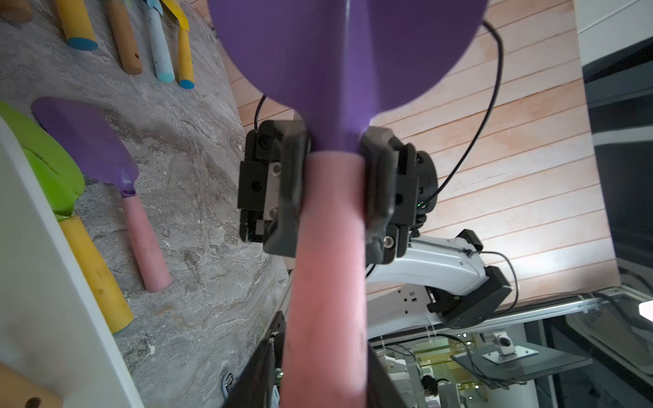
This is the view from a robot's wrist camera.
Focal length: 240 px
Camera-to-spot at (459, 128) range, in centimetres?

70.2 cm, roughly.

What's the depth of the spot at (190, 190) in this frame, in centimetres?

37.7 cm.

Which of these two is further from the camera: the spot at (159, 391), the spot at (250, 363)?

The spot at (159, 391) is the farther one.

